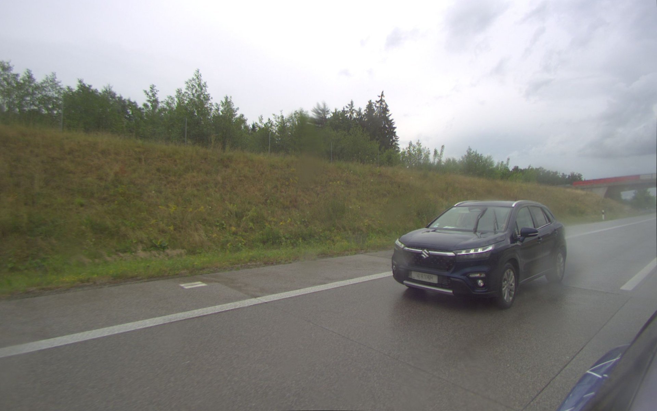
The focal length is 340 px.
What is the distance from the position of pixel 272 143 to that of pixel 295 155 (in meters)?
3.42

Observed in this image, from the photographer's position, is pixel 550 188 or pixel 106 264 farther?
pixel 550 188

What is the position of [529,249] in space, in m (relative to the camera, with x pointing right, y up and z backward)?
(3.32, -0.75, -5.50)

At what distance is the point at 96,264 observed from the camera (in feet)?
27.3

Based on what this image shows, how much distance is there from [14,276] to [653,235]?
2340cm

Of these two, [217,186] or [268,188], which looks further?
[268,188]

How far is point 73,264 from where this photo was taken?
822 cm

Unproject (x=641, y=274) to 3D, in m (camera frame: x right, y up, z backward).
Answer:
(6.75, -1.49, -7.23)

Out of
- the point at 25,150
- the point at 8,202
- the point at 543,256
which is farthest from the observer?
the point at 25,150

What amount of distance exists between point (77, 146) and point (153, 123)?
20.1ft

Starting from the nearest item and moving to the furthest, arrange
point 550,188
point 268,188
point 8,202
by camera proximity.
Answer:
1. point 8,202
2. point 268,188
3. point 550,188

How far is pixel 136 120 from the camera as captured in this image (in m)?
18.2

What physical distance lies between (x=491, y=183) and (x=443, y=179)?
1046 centimetres

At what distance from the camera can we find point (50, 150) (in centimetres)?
1243

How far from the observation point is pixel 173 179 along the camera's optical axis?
552 inches

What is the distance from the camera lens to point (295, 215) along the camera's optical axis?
15105 mm

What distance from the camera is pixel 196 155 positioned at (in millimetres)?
16239

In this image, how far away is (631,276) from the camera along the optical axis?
7045 millimetres

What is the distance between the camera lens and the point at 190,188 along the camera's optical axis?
13.8 meters

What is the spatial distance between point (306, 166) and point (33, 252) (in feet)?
45.2

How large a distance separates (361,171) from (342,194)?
4635mm

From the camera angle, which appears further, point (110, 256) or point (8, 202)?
point (8, 202)

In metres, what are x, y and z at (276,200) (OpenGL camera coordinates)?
(-2.23, 0.03, -15.89)
